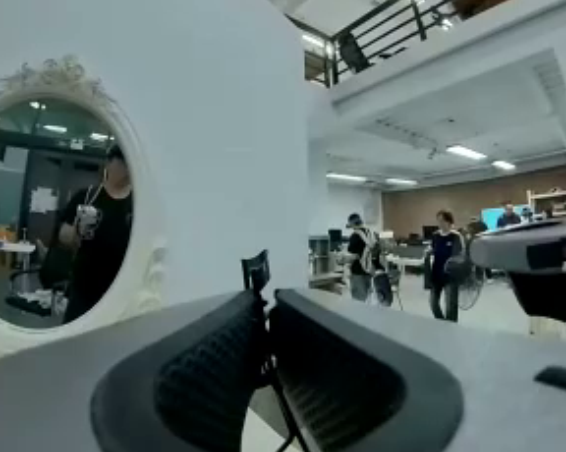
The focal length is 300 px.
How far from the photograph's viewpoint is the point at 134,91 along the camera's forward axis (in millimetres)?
680

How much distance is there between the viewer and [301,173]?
106.8 cm

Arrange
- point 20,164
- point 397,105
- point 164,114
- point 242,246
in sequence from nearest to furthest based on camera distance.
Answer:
point 20,164
point 164,114
point 242,246
point 397,105

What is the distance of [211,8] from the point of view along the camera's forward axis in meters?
0.81

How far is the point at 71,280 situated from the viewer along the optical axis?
0.64 m

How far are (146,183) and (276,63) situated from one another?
66.4 centimetres

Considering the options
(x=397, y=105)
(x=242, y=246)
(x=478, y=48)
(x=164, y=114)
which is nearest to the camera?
(x=164, y=114)

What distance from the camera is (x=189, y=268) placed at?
814 millimetres

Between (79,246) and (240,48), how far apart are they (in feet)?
2.63

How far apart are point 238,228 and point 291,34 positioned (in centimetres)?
82.2

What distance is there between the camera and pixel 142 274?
2.314 feet

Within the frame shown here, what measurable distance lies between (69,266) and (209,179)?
0.44 m

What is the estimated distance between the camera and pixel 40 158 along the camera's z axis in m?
0.58

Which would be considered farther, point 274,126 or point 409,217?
point 409,217

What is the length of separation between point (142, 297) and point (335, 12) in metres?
6.12

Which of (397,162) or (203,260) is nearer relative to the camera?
(203,260)

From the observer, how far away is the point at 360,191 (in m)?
5.49

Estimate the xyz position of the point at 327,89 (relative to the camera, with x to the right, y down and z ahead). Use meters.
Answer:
(0.571, -1.656, 3.358)

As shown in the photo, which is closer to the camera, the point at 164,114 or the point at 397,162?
the point at 164,114

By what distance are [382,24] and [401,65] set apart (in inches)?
38.23

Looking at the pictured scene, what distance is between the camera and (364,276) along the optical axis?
3893 mm

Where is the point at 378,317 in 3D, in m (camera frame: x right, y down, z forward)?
(0.028, 0.028, 0.090)

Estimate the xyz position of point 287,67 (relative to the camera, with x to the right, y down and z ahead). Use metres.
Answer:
(0.026, -0.603, 1.026)
